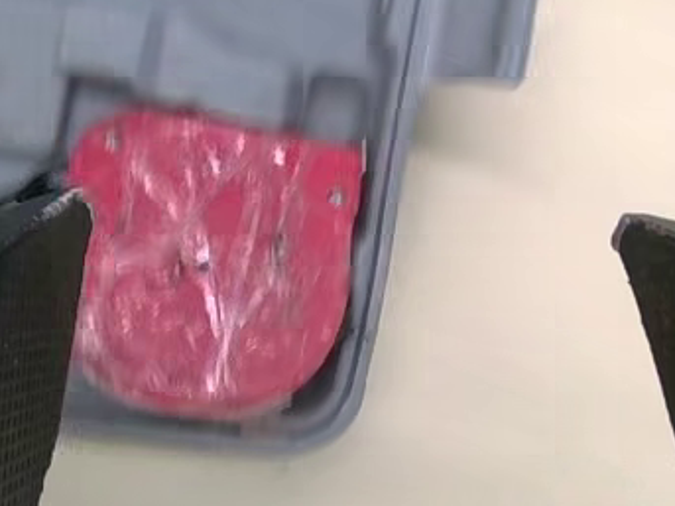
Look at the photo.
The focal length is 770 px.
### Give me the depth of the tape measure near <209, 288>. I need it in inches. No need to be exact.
6 inches

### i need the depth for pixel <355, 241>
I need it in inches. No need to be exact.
6 inches

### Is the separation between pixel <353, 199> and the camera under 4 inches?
no

